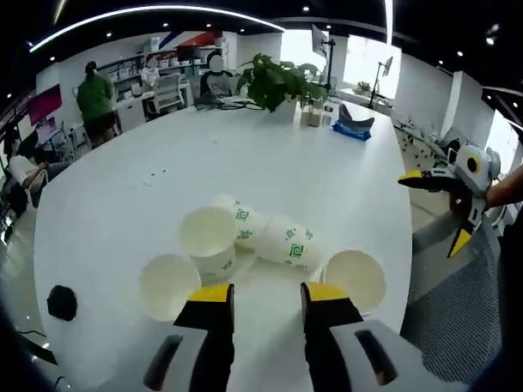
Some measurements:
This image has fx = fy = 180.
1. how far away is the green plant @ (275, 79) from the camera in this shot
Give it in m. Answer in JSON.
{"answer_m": 0.58}
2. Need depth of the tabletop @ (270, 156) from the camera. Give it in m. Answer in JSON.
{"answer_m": 0.50}
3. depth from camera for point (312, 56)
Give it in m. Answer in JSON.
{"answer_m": 4.08}
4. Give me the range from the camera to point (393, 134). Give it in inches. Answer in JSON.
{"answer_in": 34}
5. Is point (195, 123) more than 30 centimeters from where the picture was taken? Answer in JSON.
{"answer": true}
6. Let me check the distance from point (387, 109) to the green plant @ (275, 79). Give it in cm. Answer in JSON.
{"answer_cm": 299}
